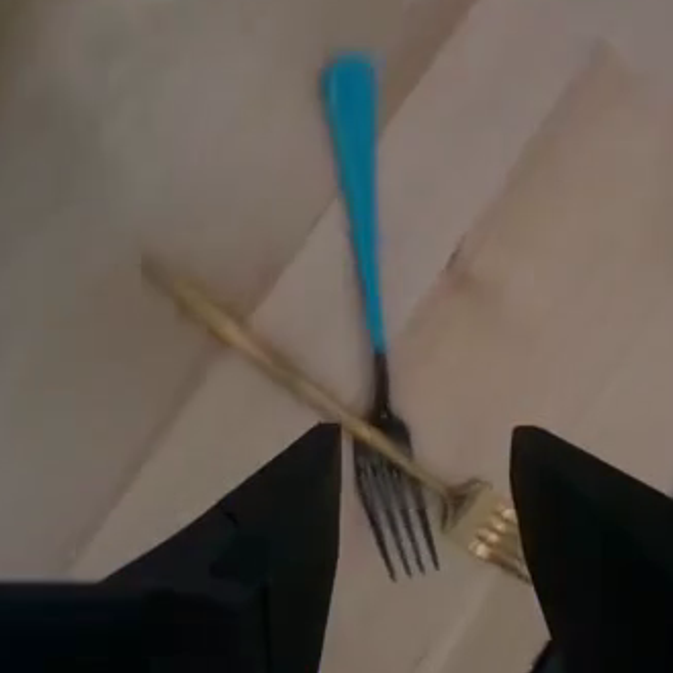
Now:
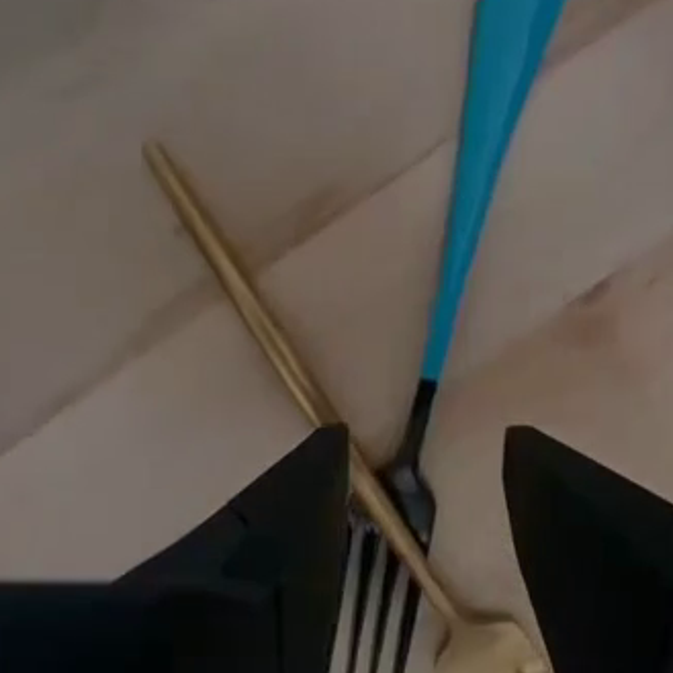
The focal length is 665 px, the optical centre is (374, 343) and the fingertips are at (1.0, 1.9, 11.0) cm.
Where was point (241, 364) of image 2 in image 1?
[254, 384]
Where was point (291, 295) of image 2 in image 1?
[272, 326]
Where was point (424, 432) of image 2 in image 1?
[388, 388]
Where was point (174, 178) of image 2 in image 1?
[168, 277]
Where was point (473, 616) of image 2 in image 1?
[457, 489]
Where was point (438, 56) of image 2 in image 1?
[312, 144]
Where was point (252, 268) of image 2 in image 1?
[243, 315]
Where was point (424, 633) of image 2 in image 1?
[432, 511]
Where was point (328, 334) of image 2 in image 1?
[304, 343]
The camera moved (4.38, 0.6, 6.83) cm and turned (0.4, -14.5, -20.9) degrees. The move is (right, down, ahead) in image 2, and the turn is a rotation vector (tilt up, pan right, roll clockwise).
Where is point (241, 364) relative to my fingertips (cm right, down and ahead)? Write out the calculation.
Same point in image 1: (254, 384)
Lens distortion: small
Without the rotation = (254, 384) rotated by (-0.4, 14.5, 20.9) degrees = (413, 373)
Disparity in x = 413 - 241 = 172 px
Pixels from centre = 413 - 374 = 39 px
Depth = (focal length · move right - pixels from centre · move ahead) / disparity = (665 · 4.38 - 39 · 6.83) / 172 = (2912.7 - 266.37) / 172 = 2646.33 / 172 = 15.4 cm
Right of the camera = (x - centre x) · depth / focal length = (241 - 374) · 15.4 / 665 = -3.1 cm
Down from the camera = (y - centre y) · depth / focal length = (364 - 343) · 15.4 / 665 = 0.5 cm
Offset = (right, down, depth) - fingertips = (-3.1, 0.5, 15.4) - (1.0, 1.9, 11.0) = (-4.1, -1.4, 4.4) cm
Between the fingers? no
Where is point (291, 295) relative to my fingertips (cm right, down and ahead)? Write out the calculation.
Same point in image 1: (272, 326)
Lens distortion: small
Without the rotation = (272, 326) rotated by (-0.4, 14.5, 20.9) degrees = (449, 326)
Disparity in x = 449 - 291 = 158 px
Pixels from centre = 449 - 374 = 75 px
Depth = (focal length · move right - pixels from centre · move ahead) / disparity = (665 · 4.38 - 75 · 6.83) / 158 = (2912.7 - 512.25) / 158 = 2400.45 / 158 = 15.2 cm
Right of the camera = (x - centre x) · depth / focal length = (291 - 374) · 15.2 / 665 = -1.9 cm
Down from the camera = (y - centre y) · depth / focal length = (295 - 343) · 15.2 / 665 = -1.1 cm
Offset = (right, down, depth) - fingertips = (-1.9, -1.1, 15.2) - (1.0, 1.9, 11.0) = (-2.9, -3.0, 4.2) cm
Between the fingers? no
